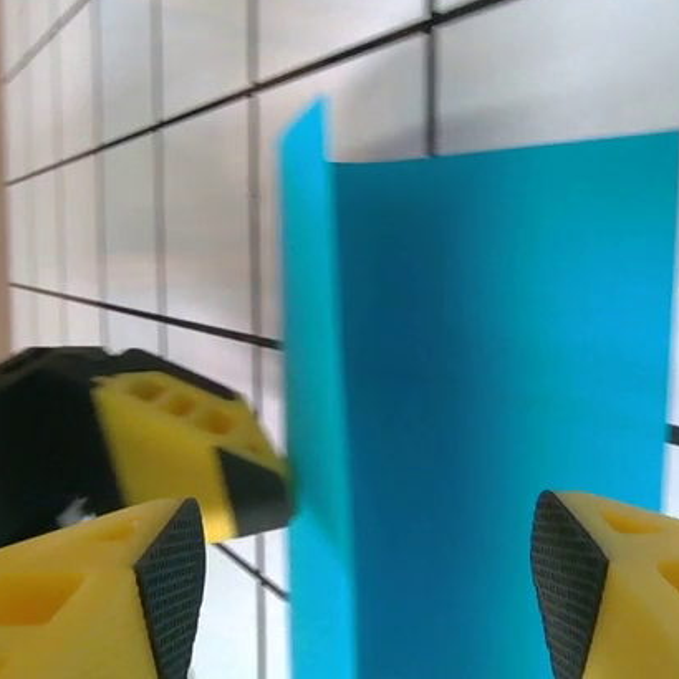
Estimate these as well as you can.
tool tip to the paper at [504, 381] ... 3.2 in
